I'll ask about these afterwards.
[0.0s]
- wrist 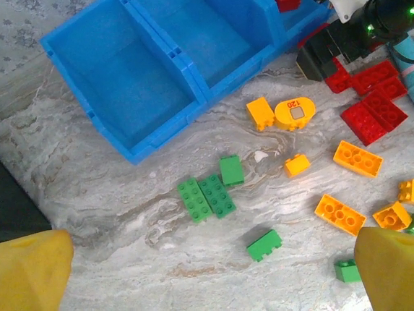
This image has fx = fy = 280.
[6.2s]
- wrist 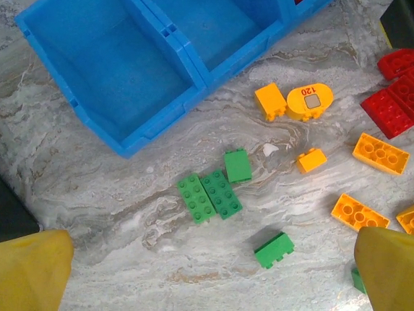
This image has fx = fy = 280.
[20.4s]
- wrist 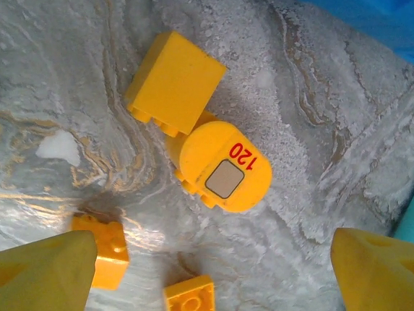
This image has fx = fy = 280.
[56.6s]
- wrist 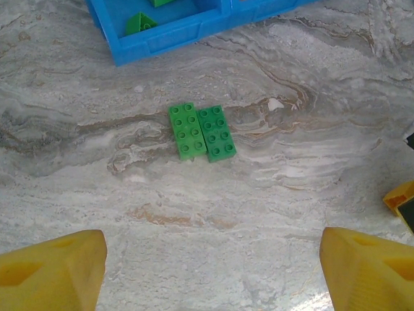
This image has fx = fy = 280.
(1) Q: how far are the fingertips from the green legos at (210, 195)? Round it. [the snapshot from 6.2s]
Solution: The green legos at (210, 195) sits 30 centimeters from the gripper's fingertips.
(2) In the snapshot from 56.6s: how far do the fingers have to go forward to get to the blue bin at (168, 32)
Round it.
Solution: The along-axis distance from the fingertips to the blue bin at (168, 32) works out to 28 centimeters.
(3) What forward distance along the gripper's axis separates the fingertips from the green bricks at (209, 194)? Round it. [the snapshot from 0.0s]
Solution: Measured along the approach axis, the fingertips are short of the green bricks at (209, 194) by 28 centimeters.
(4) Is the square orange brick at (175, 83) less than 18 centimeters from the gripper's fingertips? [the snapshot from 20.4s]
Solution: Yep.
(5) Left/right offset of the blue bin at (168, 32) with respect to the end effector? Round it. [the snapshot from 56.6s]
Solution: The lateral offset of the blue bin at (168, 32) from the gripper fingertips is 5 centimeters to the left.
